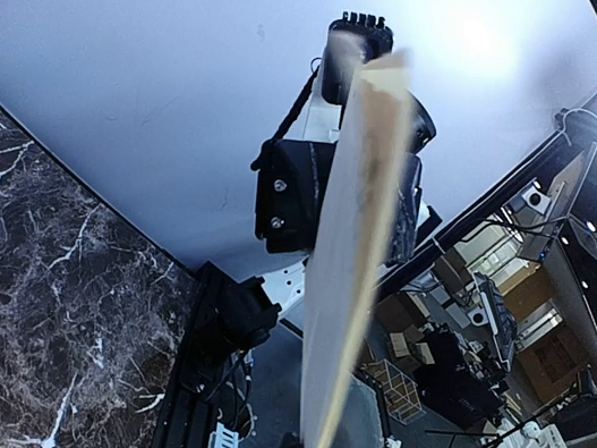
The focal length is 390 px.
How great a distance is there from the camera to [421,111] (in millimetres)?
299

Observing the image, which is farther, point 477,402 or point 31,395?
point 477,402

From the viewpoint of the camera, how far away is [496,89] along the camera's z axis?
2.009 feet

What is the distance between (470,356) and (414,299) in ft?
2.628

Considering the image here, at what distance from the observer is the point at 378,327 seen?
3548 millimetres

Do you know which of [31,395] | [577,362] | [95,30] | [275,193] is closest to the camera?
[275,193]

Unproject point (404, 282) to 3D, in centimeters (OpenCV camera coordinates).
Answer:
(21.7, 11.9, 76.5)

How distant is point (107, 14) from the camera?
0.550 m

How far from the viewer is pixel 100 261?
0.534 meters

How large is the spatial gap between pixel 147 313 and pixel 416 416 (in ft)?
9.694

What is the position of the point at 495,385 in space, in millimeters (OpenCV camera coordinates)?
(1982, 1591, 3320)

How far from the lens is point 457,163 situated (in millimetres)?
676

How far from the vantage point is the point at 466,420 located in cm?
333.6

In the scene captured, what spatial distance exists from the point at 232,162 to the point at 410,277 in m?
0.415

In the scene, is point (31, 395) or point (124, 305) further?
point (124, 305)

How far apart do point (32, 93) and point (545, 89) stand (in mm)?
973

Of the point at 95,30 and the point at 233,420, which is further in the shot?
the point at 95,30

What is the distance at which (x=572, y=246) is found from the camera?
4.836 m

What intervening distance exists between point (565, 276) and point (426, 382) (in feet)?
11.723

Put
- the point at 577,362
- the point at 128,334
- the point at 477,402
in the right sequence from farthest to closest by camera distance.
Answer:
the point at 577,362 → the point at 477,402 → the point at 128,334

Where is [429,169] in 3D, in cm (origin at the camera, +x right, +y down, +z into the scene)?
(24.1, -10.1, 68.2)

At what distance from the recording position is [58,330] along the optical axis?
39.8cm

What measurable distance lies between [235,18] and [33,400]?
602 millimetres
